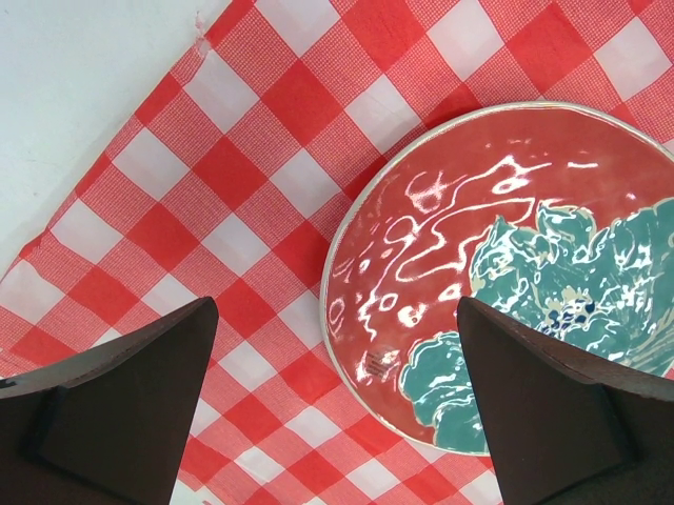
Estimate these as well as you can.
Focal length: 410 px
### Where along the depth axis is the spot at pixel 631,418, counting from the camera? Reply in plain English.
Looking through the camera, the spot at pixel 631,418 is about 6.1 cm away.

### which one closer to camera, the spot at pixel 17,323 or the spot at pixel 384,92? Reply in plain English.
Of the spot at pixel 17,323 and the spot at pixel 384,92, the shallower in depth is the spot at pixel 384,92.

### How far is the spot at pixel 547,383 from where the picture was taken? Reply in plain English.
The distance between the camera and the spot at pixel 547,383 comes out to 8.6 cm.

